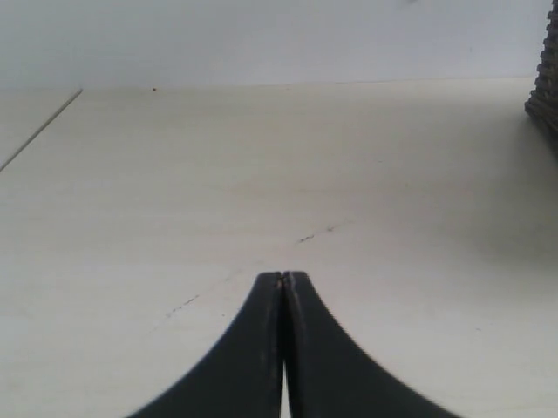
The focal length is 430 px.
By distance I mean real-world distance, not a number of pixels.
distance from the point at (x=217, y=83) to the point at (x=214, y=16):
94 millimeters
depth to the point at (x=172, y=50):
610 millimeters
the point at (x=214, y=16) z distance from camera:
582 millimeters
